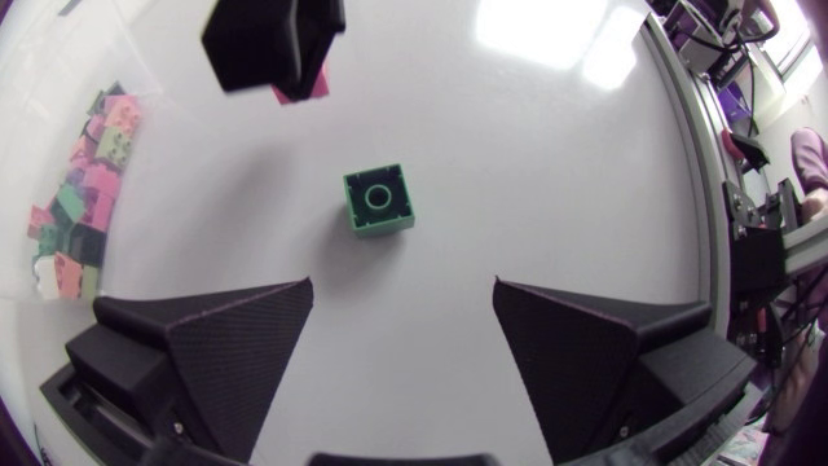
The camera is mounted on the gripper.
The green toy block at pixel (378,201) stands 2.3 cm high.
